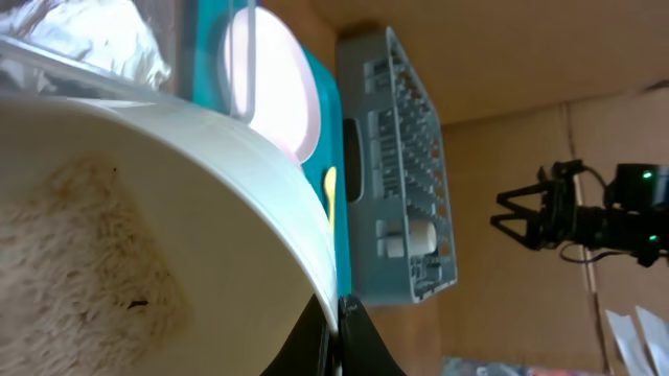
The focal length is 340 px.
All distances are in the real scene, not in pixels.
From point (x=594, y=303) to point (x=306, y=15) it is one hundred twelve centimetres.
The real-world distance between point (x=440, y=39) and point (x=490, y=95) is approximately thirty-three centimetres.
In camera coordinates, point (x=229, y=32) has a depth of thirty-five centimetres.
